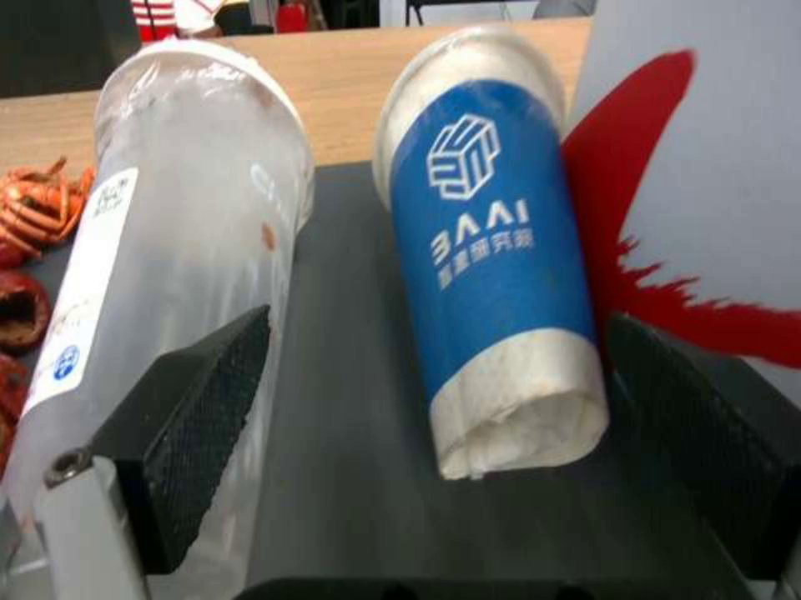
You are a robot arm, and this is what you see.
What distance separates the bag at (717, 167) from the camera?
Close to 10.8 centimeters.
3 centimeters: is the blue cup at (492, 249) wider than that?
Yes.
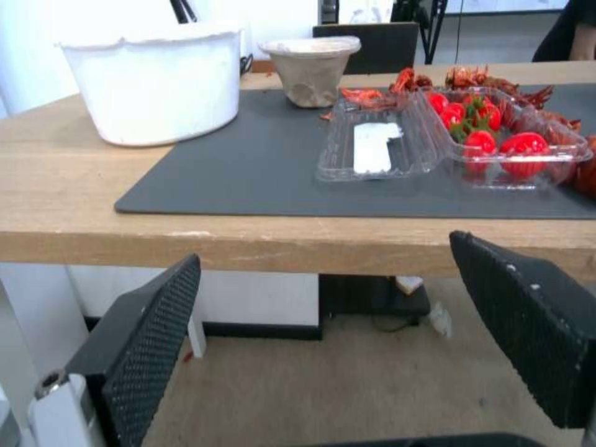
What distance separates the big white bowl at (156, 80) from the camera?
Close to 32.5 centimeters.
